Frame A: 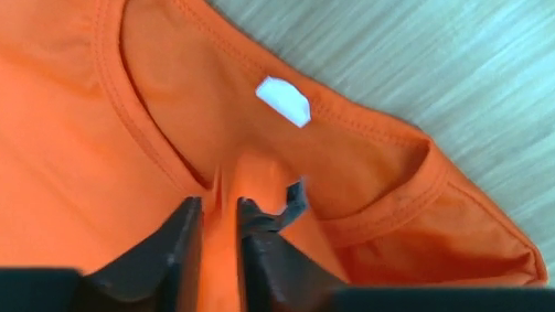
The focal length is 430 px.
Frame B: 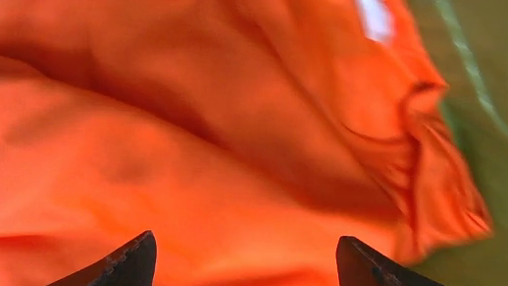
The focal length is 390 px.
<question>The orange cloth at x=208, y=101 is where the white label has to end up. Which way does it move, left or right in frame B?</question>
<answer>Left</answer>
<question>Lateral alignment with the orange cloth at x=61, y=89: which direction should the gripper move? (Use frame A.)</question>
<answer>Left</answer>
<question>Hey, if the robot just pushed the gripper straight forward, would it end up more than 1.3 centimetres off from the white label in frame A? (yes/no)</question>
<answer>Yes</answer>
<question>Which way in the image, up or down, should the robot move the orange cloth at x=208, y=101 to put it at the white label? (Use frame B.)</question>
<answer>Up</answer>
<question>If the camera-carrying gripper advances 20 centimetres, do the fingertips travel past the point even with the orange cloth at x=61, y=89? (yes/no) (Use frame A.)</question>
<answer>Yes</answer>
